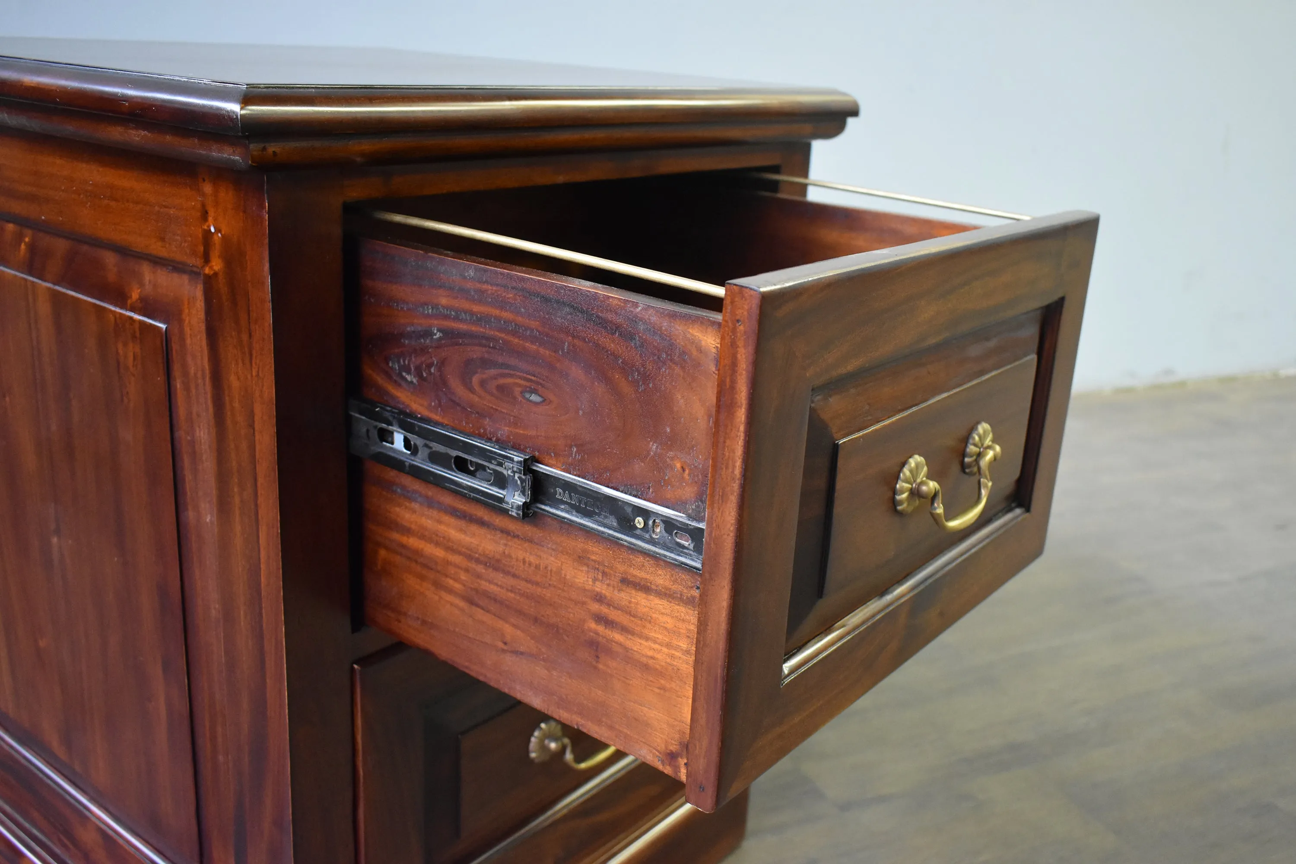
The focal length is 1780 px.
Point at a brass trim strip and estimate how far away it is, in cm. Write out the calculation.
Location: (554, 252)
Endpoints: (370, 210), (722, 290)
Size in pixels = √((722 - 370)² + (290 - 210)²) = 361 px
Physical size ≈ 22.4 cm
Depth = focal length × physical size / size in pixels = 1780 × 22.4 / 361 = 110.4 cm
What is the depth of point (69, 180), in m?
1.282
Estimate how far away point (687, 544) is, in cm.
107.6
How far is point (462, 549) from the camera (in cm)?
120.6
